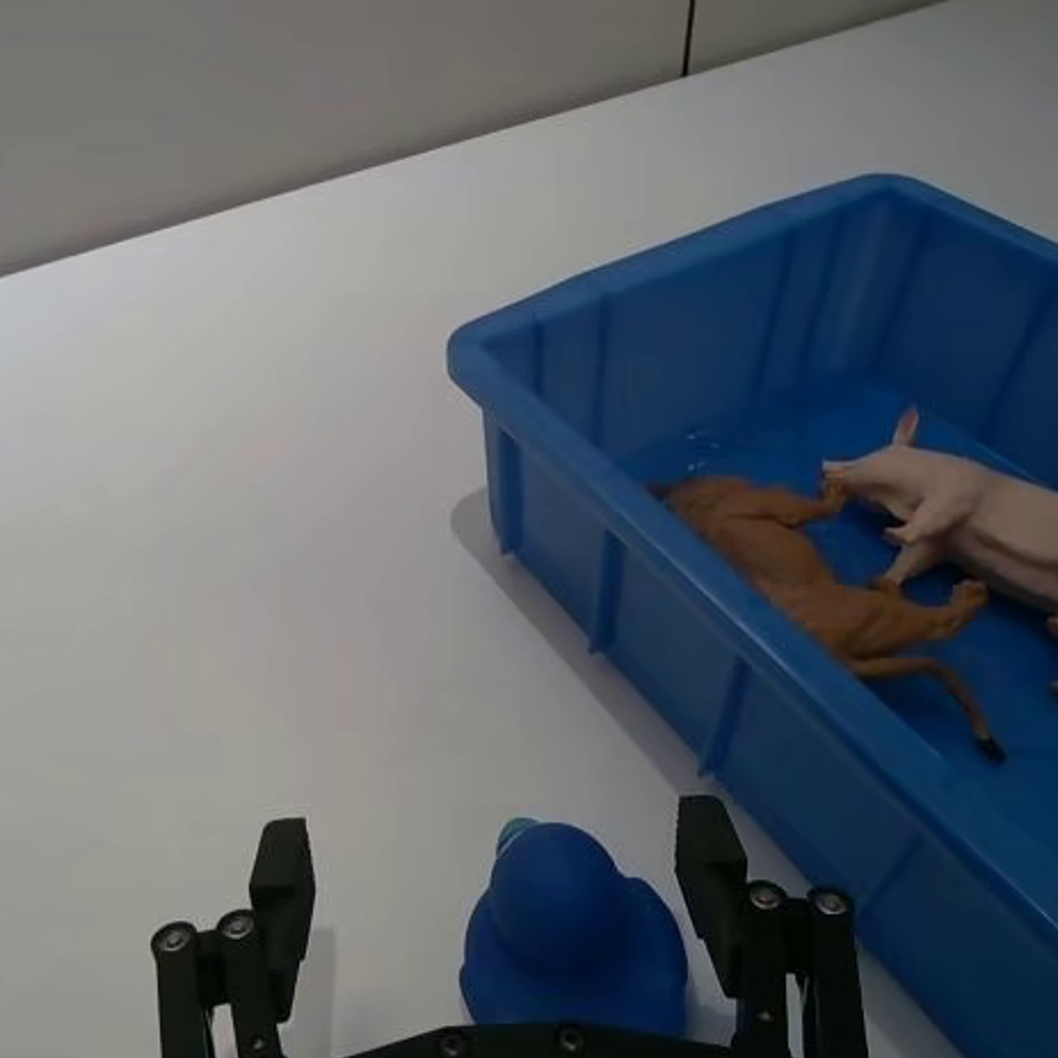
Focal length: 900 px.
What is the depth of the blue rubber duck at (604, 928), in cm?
16.9
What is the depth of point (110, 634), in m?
0.266
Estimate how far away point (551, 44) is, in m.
0.503
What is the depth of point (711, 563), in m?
0.176
